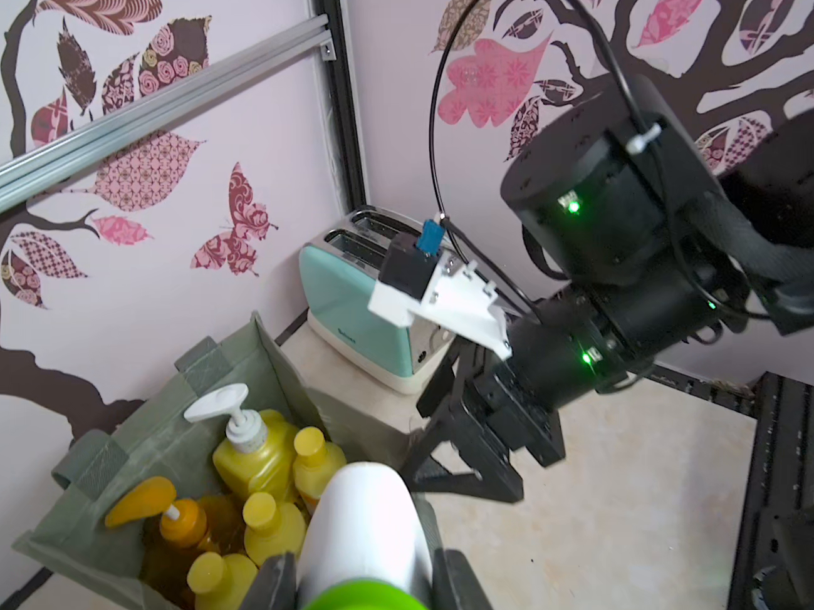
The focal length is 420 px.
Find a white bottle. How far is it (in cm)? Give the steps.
Position in the image: (365, 538)
Edge pixels: (306, 536), (424, 533)
Apparent size = √((424 - 306)² + (536 - 533)²) = 118 px
Real size ≈ 2.7 cm
Distance from the camera = focal length · real size / apparent size = 420 · 2.7 / 118 = 9.6 cm
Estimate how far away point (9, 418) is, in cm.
52.0
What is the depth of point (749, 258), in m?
0.182
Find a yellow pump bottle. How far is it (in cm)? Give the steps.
Position in the image: (252, 457)
Edge pixels: (216, 467), (289, 423)
Apparent size = √((289 - 216)² + (467 - 423)²) = 85 px
Real size ≈ 7.9 cm
Distance from the camera = focal length · real size / apparent size = 420 · 7.9 / 85 = 39.0 cm
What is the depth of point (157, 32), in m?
0.509
